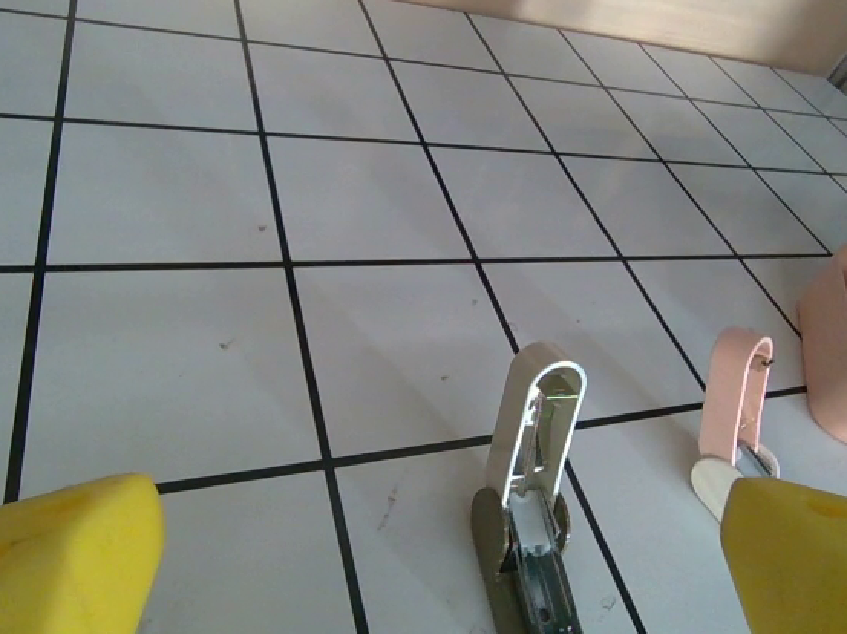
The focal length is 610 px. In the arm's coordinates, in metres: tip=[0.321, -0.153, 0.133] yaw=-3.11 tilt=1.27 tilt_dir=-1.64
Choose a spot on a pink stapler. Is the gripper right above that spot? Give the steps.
Pink stapler: at (735, 411)
Spot straight below the gripper: below the picture
Gap right in the picture ≈ 0.149 m
Gap up in the picture ≈ 0.093 m
Picture right, in the arm's axes = (cos(yaw), sin(yaw)) = (cos(-3.11), sin(-3.11)) = (-1.000, -0.032)
Picture up, in the arm's axes = (-sin(yaw), cos(yaw)) = (0.032, -1.000)
Move = gap right × picture right + gap up × picture up = 0.149 × (-1.000, -0.032) + 0.093 × (0.032, -1.000) = (-0.146, -0.098) m
New position = tip + move = (0.321, -0.153) + (-0.146, -0.098) = (0.175, -0.251) m
Length of the move = √((-0.146)² + (-0.098)²) = 0.176 m
Lined up (within 0.02 m)? 0.176 ≥ 0.02, so no
